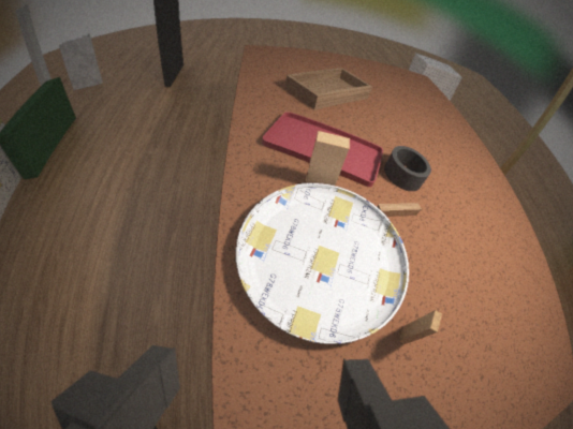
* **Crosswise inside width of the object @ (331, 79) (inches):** 4.7
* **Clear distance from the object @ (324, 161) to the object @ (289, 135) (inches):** 1.0
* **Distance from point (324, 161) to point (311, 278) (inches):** 7.8
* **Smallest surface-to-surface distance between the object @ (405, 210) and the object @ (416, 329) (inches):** 8.2
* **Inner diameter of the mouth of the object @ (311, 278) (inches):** 10.8
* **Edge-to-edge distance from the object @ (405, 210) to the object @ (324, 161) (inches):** 3.5
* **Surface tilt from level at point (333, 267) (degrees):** 0
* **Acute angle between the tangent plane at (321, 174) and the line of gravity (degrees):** 0
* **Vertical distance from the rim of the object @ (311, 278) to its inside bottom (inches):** 0.8
